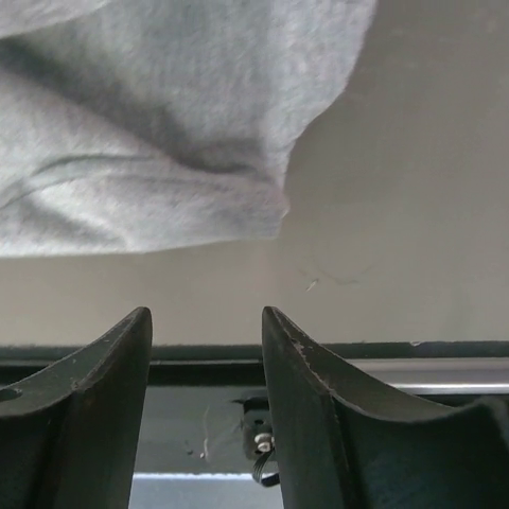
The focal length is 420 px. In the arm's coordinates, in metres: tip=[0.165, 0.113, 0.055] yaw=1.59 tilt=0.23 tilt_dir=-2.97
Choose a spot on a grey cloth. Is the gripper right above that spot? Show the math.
Grey cloth: at (48, 126)
Where the gripper would land: (211, 236)
Error right in the picture ~ -0.054 m
Error up in the picture ~ 0.057 m
Picture right, in the arm's axes = (cos(yaw), sin(yaw)) = (cos(1.59), sin(1.59)) = (-0.019, 1.000)
Picture up, in the arm's axes = (-sin(yaw), cos(yaw)) = (-1.000, -0.019)
Move = error right * picture right + error up * picture up = -0.054 * (-0.019, 1.000) + 0.057 * (-1.000, -0.019) = (-0.056, -0.055) m
Target = tip + move = (0.165, 0.113) + (-0.056, -0.055) = (0.109, 0.058) m
Length of the move = sqrt((-0.056)**2 + (-0.055)**2) = 0.078 m
Lined up (within 0.02 m)? 0.078 >= 0.02, so no
